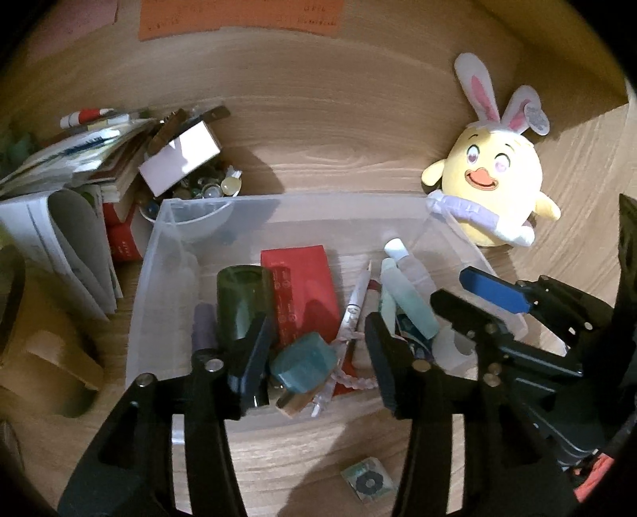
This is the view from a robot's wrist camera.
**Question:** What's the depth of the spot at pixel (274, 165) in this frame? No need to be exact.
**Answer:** around 258 millimetres

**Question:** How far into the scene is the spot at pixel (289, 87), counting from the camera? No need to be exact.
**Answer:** around 196 millimetres

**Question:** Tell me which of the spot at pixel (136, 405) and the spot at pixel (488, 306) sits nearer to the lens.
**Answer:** the spot at pixel (136, 405)

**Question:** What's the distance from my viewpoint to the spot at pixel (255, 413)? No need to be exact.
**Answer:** around 139 millimetres

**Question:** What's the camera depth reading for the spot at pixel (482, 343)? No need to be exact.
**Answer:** around 104 millimetres

